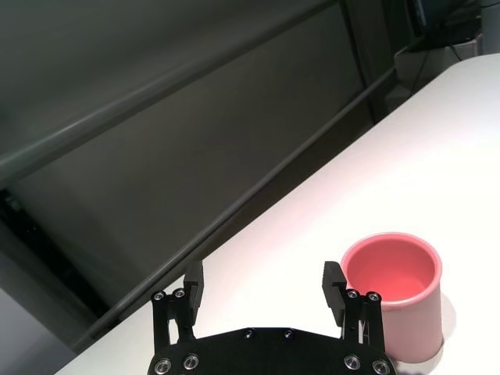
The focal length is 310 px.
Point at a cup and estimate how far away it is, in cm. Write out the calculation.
Position in the image: (396, 266)
Edge pixels: (373, 236), (438, 349)
Size in the image = √((438 − 373)² + (349 − 236)²) = 130 px
Real size ≈ 9.2 cm
Depth = focal length × real size / size in the image = 310 × 9.2 / 130 = 21.9 cm
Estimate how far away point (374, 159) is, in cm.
48.8
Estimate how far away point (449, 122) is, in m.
0.486
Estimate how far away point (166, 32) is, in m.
0.802
